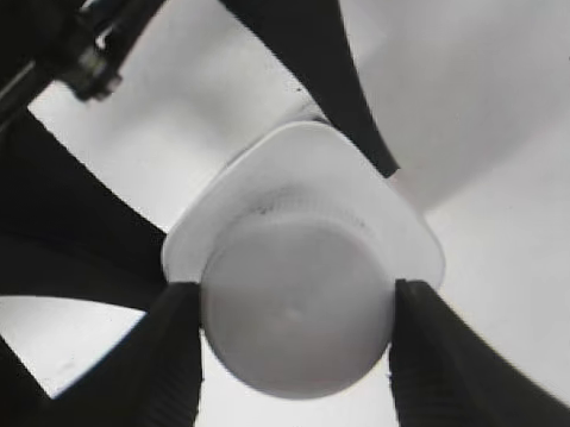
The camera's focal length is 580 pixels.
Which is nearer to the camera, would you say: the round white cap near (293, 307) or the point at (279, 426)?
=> round white cap near (293, 307)
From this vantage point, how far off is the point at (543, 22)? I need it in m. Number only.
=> 0.207
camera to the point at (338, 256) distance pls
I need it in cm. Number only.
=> 11.4
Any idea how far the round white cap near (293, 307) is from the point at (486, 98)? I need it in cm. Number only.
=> 13.8
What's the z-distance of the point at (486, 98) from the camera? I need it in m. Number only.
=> 0.216
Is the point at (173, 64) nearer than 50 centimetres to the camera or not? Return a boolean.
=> True
